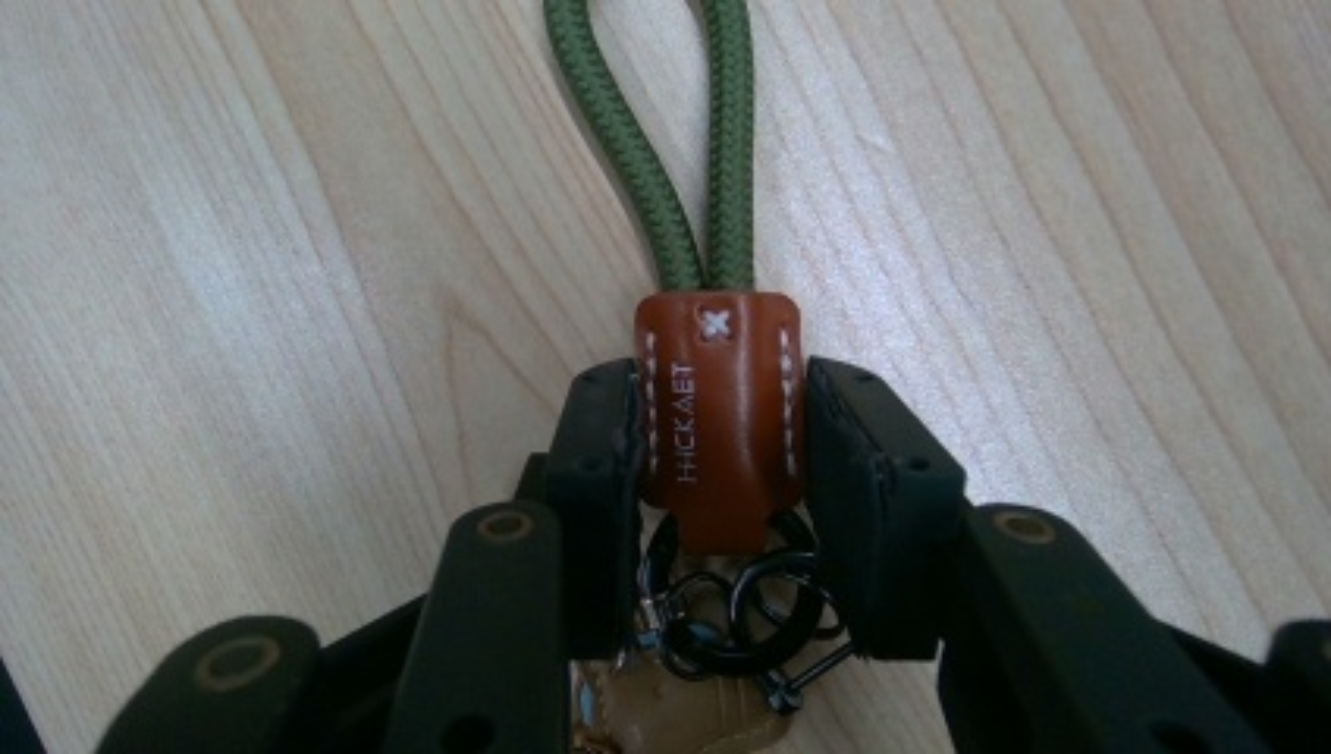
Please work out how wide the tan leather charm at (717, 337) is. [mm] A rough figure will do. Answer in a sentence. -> It measures about 20 mm.
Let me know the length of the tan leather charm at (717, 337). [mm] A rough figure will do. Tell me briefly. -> Maybe 33 mm.
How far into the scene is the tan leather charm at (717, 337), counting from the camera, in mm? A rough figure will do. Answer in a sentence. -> Its depth is about 85 mm.
